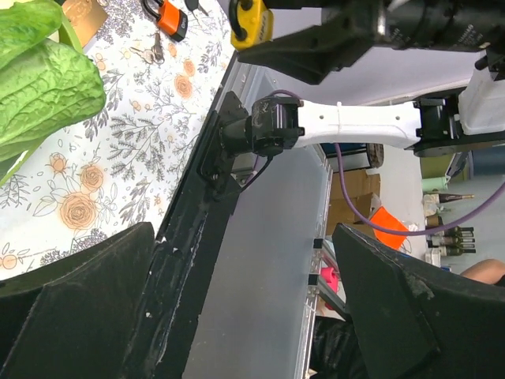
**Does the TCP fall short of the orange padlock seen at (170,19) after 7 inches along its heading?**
yes

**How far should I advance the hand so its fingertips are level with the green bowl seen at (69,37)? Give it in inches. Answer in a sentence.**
Depth-wise, along the approach, the green bowl seen at (69,37) lies in front of the fingers by 7.3 inches.

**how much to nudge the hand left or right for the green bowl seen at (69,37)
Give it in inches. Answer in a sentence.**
The side-to-side move that centers the gripper on the green bowl seen at (69,37) is 5.9 inches to the left.

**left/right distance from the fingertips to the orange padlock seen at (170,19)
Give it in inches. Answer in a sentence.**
For the fingers to line up with the orange padlock seen at (170,19), the hand should shift 4.5 inches to the left.

